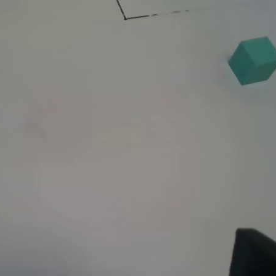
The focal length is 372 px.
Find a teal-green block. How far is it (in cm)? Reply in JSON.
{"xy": [255, 60], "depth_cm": 44.5}
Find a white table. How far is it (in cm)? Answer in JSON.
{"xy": [80, 123], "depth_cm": 42.2}
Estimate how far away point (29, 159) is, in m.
0.394
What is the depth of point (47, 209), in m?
0.369
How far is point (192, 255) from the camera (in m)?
0.359
